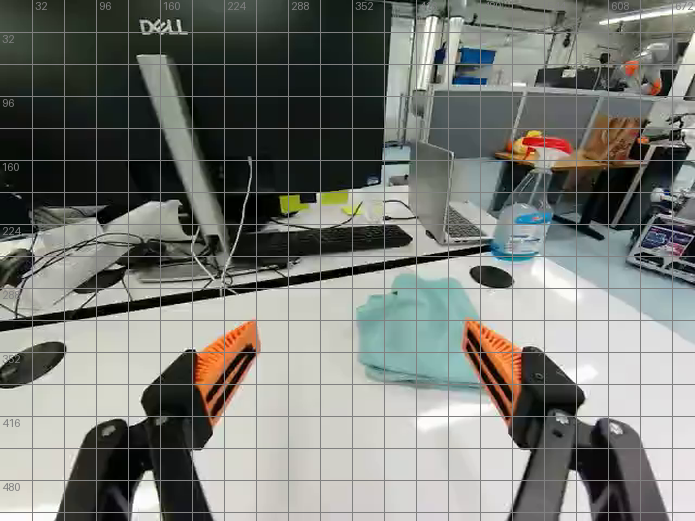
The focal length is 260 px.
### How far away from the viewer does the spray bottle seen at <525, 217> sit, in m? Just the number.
0.574

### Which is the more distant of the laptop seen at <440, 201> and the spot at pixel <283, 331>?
laptop seen at <440, 201>

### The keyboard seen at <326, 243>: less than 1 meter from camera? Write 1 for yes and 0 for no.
1

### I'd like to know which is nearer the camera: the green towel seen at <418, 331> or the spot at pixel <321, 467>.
spot at pixel <321, 467>

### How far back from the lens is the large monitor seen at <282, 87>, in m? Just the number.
0.499

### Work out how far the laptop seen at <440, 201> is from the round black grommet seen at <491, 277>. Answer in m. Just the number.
0.225

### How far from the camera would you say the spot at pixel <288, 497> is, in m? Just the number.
0.251

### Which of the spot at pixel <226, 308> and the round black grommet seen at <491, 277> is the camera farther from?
round black grommet seen at <491, 277>

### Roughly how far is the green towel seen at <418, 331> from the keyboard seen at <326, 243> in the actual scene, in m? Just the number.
0.344

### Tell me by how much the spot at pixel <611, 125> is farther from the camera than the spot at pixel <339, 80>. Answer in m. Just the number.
1.502

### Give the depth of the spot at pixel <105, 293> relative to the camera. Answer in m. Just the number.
0.511

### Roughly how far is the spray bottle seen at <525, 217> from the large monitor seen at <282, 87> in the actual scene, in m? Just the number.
0.575

